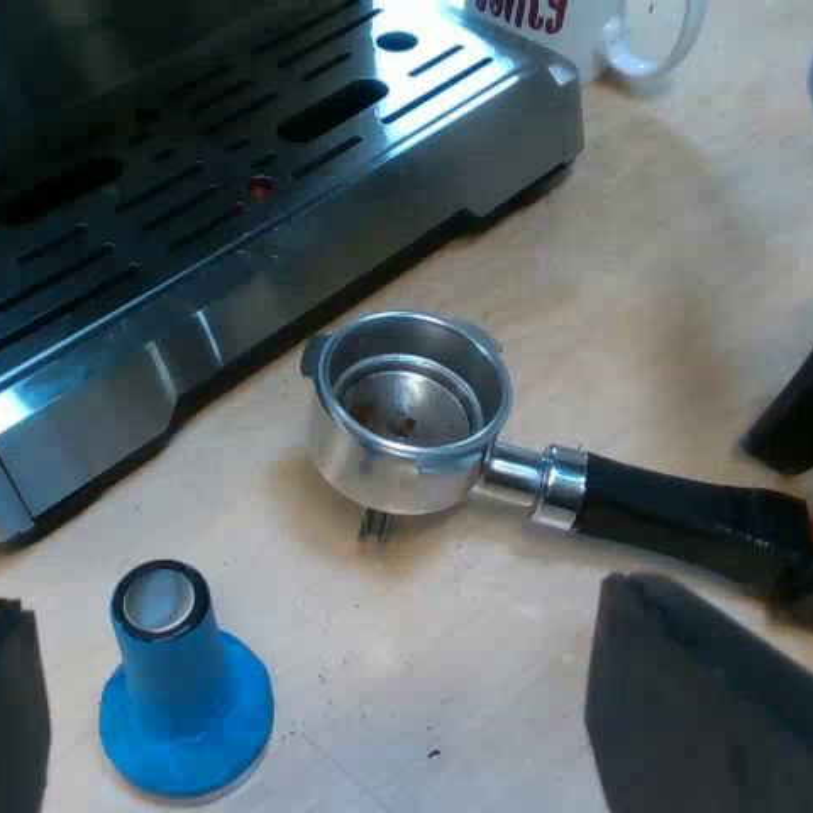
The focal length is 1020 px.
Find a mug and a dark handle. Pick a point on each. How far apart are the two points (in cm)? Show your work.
Mug: pixel (588, 33), depth: about 50.0 cm
Dark handle: pixel (749, 534), depth: about 31.4 cm
Gap in the image plane: about 22.4 cm
Depth gap = 50.0 - 31.4 = 18.6 cm
Distance = sqrt(gap in the image plane^2 + depth gap^2) = sqrt(22.4^2 + 18.6^2) = 29.1 cm
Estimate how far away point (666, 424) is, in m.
0.379
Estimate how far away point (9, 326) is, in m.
0.340
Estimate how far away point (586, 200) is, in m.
0.466
